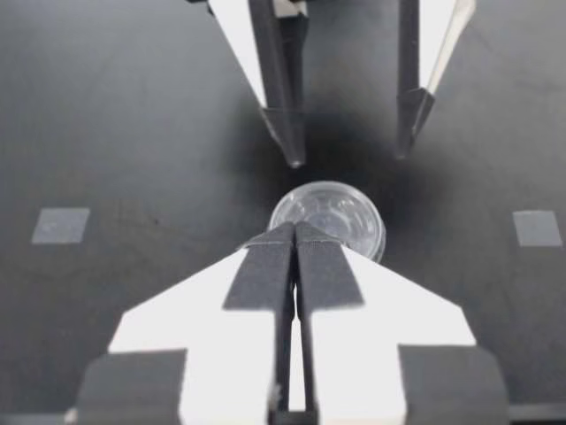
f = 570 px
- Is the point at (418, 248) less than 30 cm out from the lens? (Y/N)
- Y
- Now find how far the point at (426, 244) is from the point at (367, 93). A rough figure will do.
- Taking depth into account, the point at (367, 93) and the point at (426, 244) are 9 cm apart.
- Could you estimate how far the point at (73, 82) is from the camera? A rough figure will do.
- The z-distance from the camera to the point at (73, 82) is 31 cm.
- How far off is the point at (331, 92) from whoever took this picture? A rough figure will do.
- The range from the camera to the point at (331, 92) is 29 cm.
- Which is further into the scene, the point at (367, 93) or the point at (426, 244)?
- For the point at (367, 93) versus the point at (426, 244), the deeper object is the point at (367, 93).
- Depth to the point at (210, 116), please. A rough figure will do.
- From where the picture was taken, the point at (210, 116) is about 29 cm away.
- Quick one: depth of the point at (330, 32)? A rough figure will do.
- From where the picture was taken, the point at (330, 32) is about 32 cm away.
